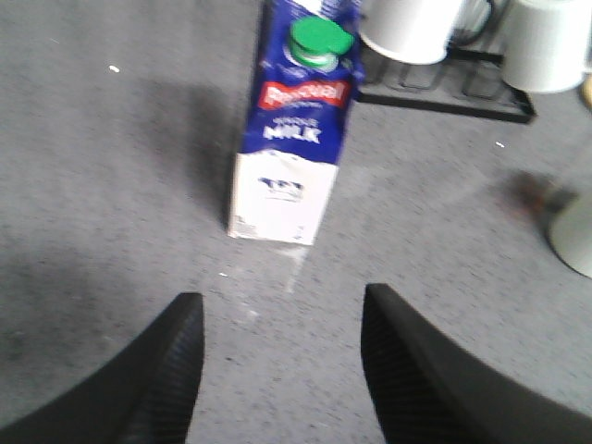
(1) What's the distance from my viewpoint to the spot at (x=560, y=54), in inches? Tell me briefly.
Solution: That's 18.3 inches.
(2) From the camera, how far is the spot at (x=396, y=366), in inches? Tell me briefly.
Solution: 3.5 inches from the camera.
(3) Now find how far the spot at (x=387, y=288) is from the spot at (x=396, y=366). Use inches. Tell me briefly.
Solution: approx 0.9 inches
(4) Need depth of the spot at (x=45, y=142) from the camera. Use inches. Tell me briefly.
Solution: It's 16.9 inches away.
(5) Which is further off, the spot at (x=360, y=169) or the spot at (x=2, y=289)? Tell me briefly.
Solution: The spot at (x=360, y=169) is further away.
